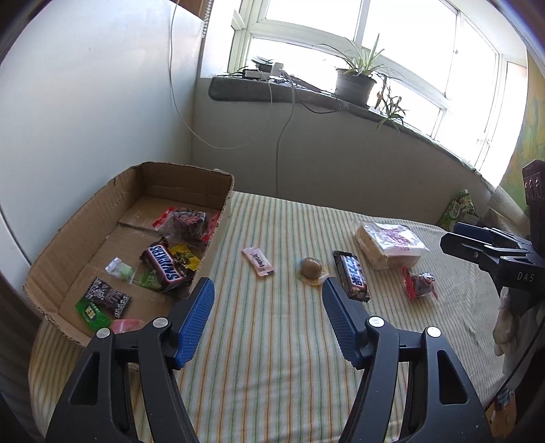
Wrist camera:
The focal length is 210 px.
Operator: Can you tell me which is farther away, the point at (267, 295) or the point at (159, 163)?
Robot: point at (159, 163)
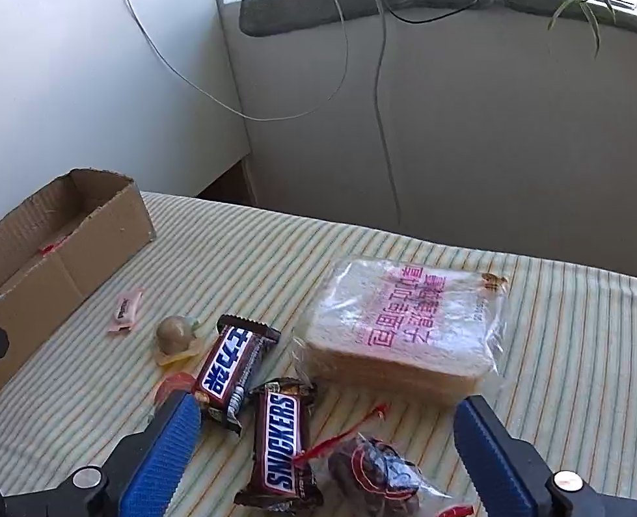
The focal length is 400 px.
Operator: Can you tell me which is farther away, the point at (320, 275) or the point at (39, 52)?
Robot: point at (39, 52)
